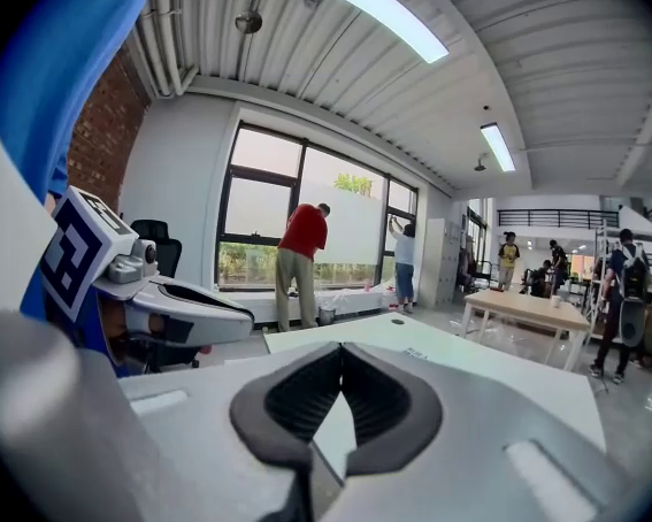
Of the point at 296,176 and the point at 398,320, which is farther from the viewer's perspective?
the point at 296,176

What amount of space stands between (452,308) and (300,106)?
14.098ft

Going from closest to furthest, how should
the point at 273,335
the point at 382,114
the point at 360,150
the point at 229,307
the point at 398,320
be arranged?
the point at 229,307 → the point at 273,335 → the point at 398,320 → the point at 382,114 → the point at 360,150

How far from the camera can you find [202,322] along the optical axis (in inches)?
4.82

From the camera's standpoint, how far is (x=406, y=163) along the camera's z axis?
8.480 feet

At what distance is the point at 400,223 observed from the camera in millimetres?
3216

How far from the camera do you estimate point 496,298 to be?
1106 millimetres

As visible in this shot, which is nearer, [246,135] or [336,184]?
[246,135]

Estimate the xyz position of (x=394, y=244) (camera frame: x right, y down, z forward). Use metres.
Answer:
(1.353, -0.327, 3.222)

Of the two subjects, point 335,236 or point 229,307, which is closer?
point 229,307

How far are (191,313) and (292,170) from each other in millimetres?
2532

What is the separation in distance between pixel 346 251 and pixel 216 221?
188.1 centimetres

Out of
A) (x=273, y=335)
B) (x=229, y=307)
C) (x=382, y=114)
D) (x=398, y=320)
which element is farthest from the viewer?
(x=382, y=114)

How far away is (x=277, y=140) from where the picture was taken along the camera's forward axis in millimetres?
2096

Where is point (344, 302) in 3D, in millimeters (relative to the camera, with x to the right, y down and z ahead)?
(258, 602, 2425)

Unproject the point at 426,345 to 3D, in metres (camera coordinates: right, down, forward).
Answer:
(0.322, 0.282, 0.482)

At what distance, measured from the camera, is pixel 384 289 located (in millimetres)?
2864

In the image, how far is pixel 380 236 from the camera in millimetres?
3045

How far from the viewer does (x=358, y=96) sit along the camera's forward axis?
1518mm

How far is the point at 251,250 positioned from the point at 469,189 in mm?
4736

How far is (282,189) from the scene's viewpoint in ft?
7.271

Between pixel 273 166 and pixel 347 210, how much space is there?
1307 mm

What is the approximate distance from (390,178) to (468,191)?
7.158 ft
